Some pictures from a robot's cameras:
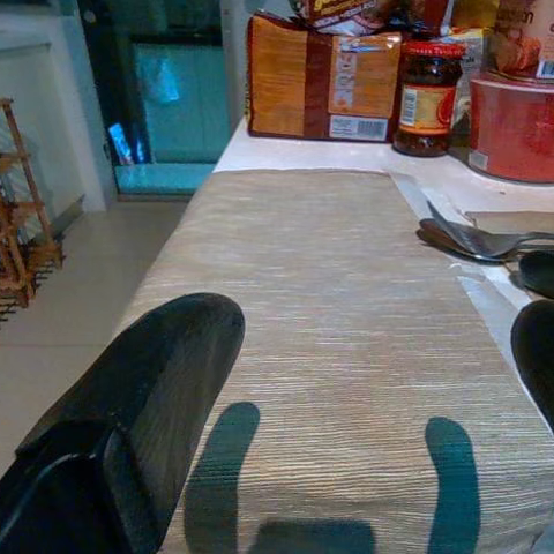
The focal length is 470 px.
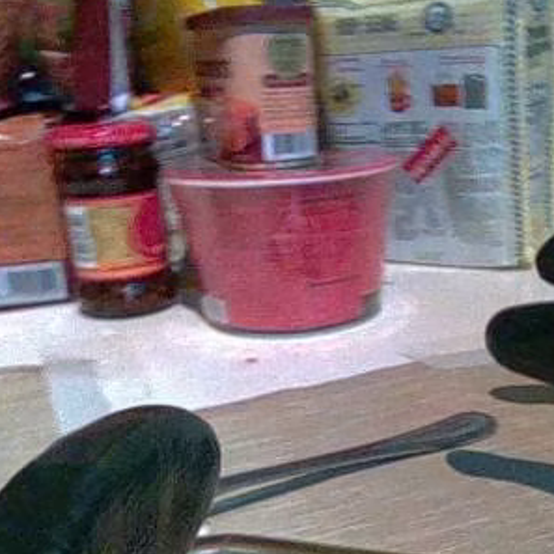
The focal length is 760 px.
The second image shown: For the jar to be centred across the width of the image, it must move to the right.
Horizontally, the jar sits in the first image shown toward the right.
